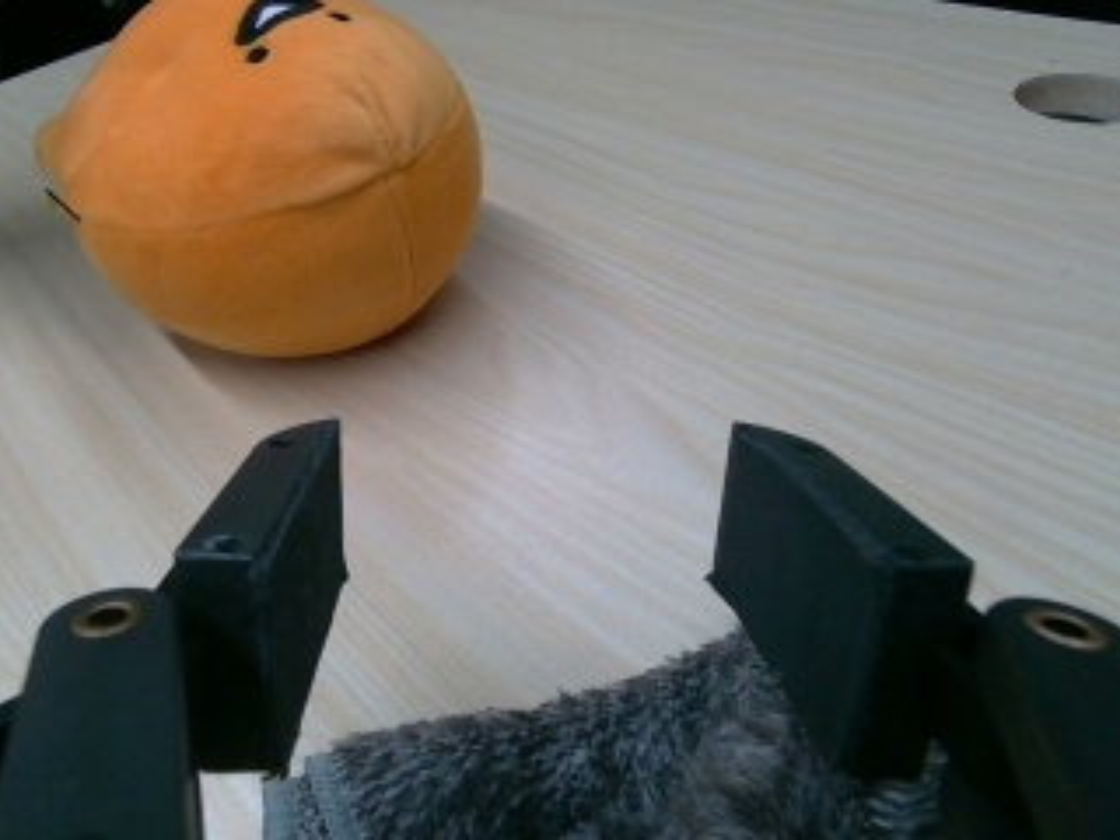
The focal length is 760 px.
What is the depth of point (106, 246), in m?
0.219
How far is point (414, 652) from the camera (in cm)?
17.9
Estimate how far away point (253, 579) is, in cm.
7.0
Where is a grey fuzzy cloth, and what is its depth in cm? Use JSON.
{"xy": [666, 754], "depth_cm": 13.8}
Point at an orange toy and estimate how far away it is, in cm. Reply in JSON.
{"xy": [260, 145], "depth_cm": 19.5}
